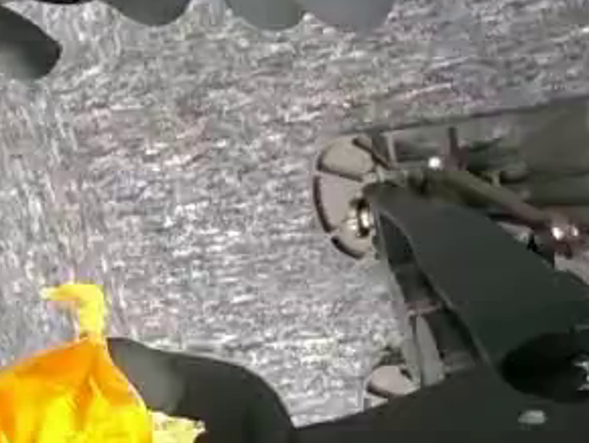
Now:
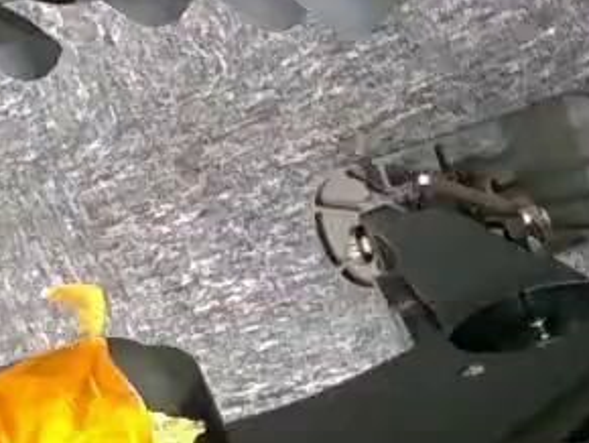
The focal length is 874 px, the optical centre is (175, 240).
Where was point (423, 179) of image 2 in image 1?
[433, 162]
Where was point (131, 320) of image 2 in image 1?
[106, 253]
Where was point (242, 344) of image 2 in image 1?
[217, 294]
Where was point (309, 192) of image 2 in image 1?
[311, 153]
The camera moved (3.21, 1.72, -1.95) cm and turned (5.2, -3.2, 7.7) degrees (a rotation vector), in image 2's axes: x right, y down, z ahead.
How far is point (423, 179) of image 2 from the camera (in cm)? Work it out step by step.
Same point in image 1: (433, 162)
Lens distortion: small
Without the rotation = (433, 162) rotated by (-5.2, 3.2, -7.7) degrees = (478, 203)
Parallax in x = 478 - 423 = 55 px
Pixels from centre = 478 - 175 = 303 px
Depth = (focal length * move right - pixels from centre * move ahead) / parallax = (874 * 3.21 - 303 * (-1.95)) / 55 = (2805.54 - (-590.85)) / 55 = 3396.39 / 55 = 61.8 cm
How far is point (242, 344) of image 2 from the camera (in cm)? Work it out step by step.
Same point in image 1: (217, 294)
Lens distortion: small
Without the rotation = (217, 294) rotated by (-5.2, 3.2, -7.7) degrees = (279, 365)
Parallax in x = 279 - 242 = 37 px
Pixels from centre = 279 - 175 = 104 px
Depth = (focal length * move right - pixels from centre * move ahead) / parallax = (874 * 3.21 - 104 * (-1.95)) / 37 = (2805.54 - (-202.8)) / 37 = 3008.34 / 37 = 81.3 cm
